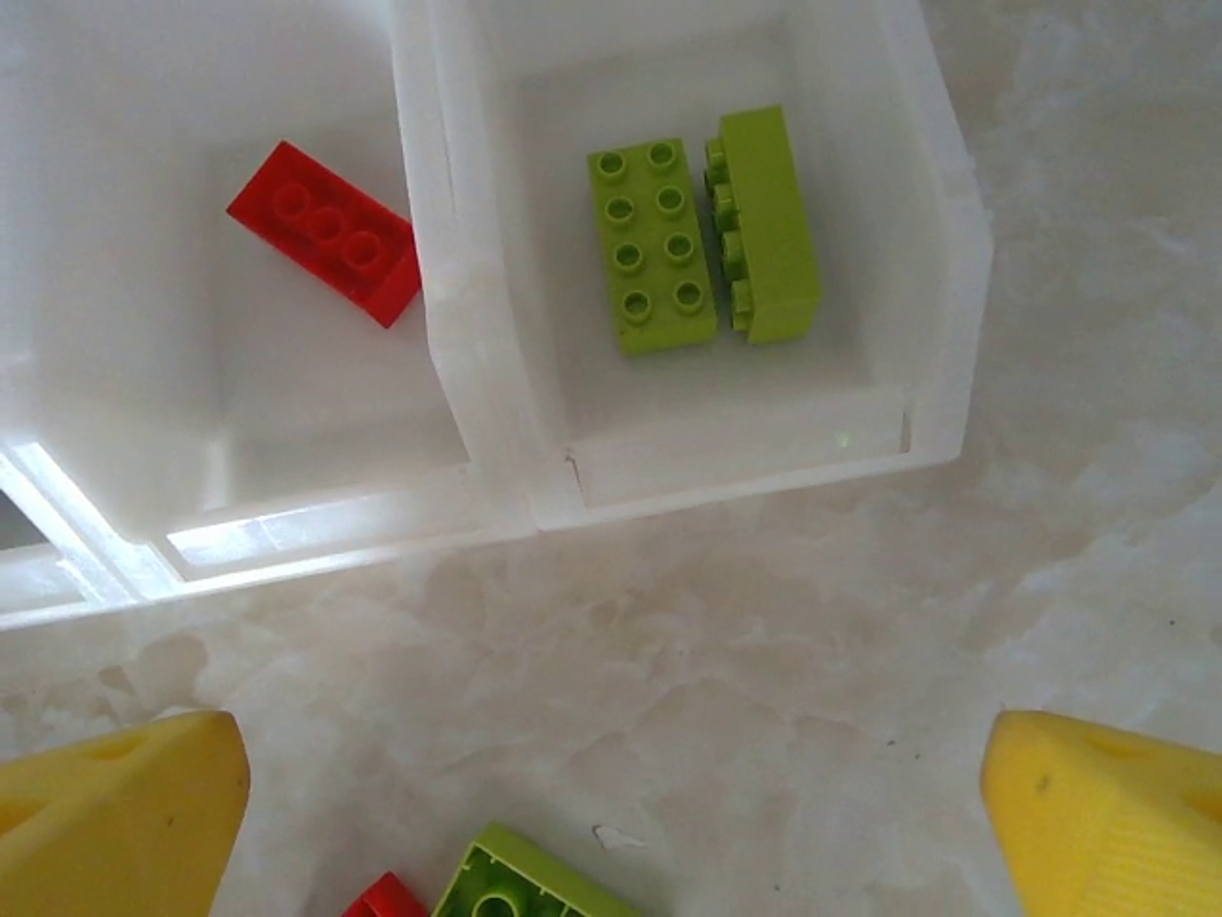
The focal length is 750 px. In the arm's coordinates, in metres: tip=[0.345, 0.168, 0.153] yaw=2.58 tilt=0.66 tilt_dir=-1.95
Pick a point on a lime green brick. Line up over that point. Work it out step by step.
Lime green brick: pixel (506, 877)
Where the gripper would land: (676, 672)
Gap right in the image: about -0.048 m
Gap up in the image: about -0.056 m
Image right, in the arm's axes = (cos(yaw), sin(yaw)) = (cos(2.58), sin(2.58)) = (-0.846, 0.533)
Image up, in the arm's axes = (-sin(yaw), cos(yaw)) = (-0.533, -0.846)
Move = gap right * image right + gap up * image up = -0.048 * (-0.846, 0.533) + (-0.056) * (-0.533, -0.846) = (0.070, 0.022) m
New position = tip + move = (0.345, 0.168) + (0.070, 0.022) = (0.415, 0.190) m
Distance to move = sqrt(0.070^2 + 0.022^2) = 0.073 m
Lined up before moving (within 0.02 m)? 0.073 >= 0.02, so no
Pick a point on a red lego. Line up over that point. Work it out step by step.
Red lego: pixel (358, 247)
Where the gripper would land: (676, 672)
Gap right in the image: about -0.101 m
Gap up in the image: about 0.136 m
Image right, in the arm's axes = (cos(yaw), sin(yaw)) = (cos(2.58), sin(2.58)) = (-0.846, 0.533)
Image up, in the arm's axes = (-sin(yaw), cos(yaw)) = (-0.533, -0.846)
Move = gap right * image right + gap up * image up = -0.101 * (-0.846, 0.533) + 0.136 * (-0.533, -0.846) = (0.013, -0.169) m
New position = tip + move = (0.345, 0.168) + (0.013, -0.169) = (0.358, -0.001) m
Distance to move = sqrt(0.013^2 + (-0.169)^2) = 0.169 m
Lined up before moving (within 0.02 m)? 0.169 >= 0.02, so no
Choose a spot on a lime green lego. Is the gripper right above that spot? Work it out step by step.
Lime green lego: pixel (770, 262)
Where the gripper would land: (676, 672)
Gap right in the image: about 0.031 m
Gap up in the image: about 0.118 m
Image right, in the arm's axes = (cos(yaw), sin(yaw)) = (cos(2.58), sin(2.58)) = (-0.846, 0.533)
Image up, in the arm's axes = (-sin(yaw), cos(yaw)) = (-0.533, -0.846)
Move = gap right * image right + gap up * image up = 0.031 * (-0.846, 0.533) + 0.118 * (-0.533, -0.846) = (-0.089, -0.083) m
New position = tip + move = (0.345, 0.168) + (-0.089, -0.083) = (0.256, 0.085) m
Distance to move = sqrt((-0.089)^2 + (-0.083)^2) = 0.122 m
Lined up (within 0.02 m)? 0.122 >= 0.02, so no
